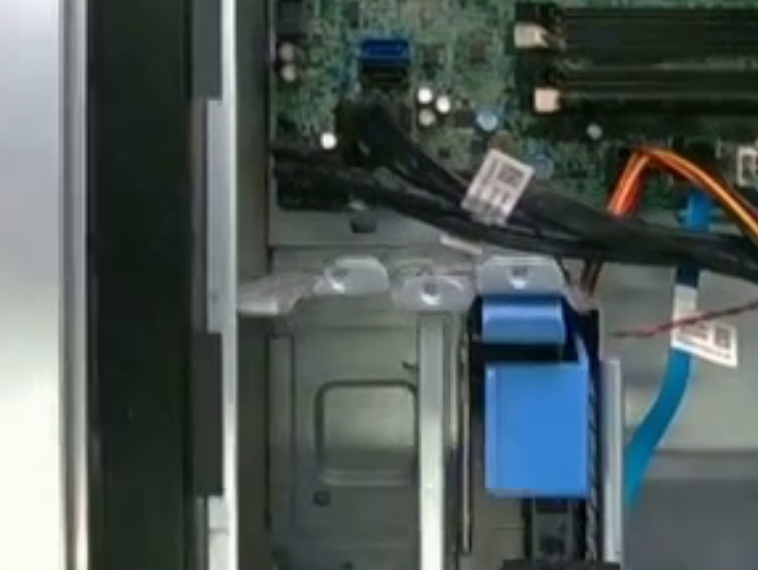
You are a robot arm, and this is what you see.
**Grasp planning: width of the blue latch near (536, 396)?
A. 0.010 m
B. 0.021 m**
B. 0.021 m

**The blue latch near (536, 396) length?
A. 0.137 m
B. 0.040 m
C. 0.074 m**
B. 0.040 m

